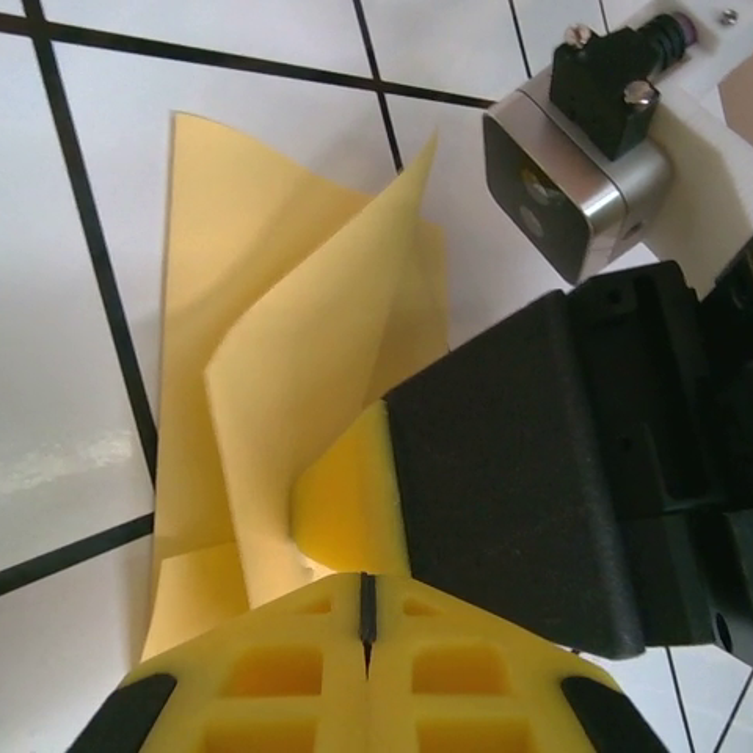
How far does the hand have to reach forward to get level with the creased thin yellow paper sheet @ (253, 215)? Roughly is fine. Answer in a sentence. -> The forward offset of the creased thin yellow paper sheet @ (253, 215) from the gripper's fingertips along the approach axis is 0.08 meters.
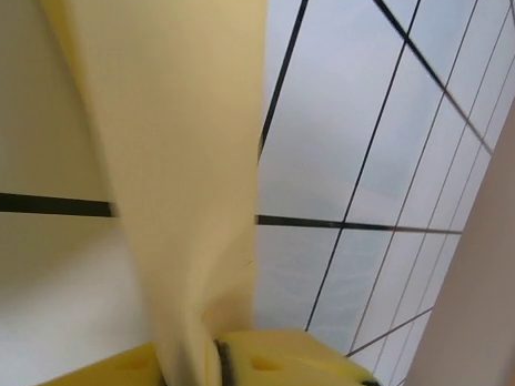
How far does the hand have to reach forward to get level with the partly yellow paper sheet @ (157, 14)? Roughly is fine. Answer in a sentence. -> The forward offset of the partly yellow paper sheet @ (157, 14) from the gripper's fingertips along the approach axis is 0.04 meters.
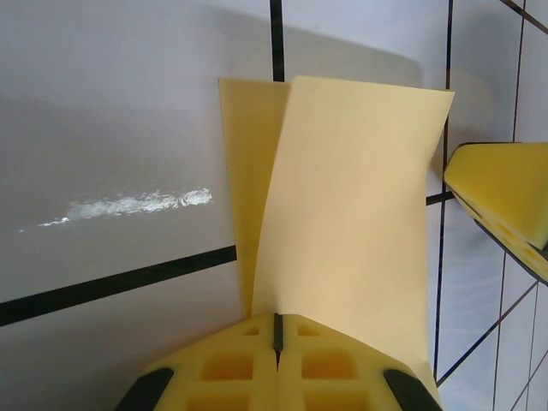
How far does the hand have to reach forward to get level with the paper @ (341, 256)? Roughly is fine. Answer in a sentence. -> The forward offset of the paper @ (341, 256) from the gripper's fingertips along the approach axis is 0.02 meters.
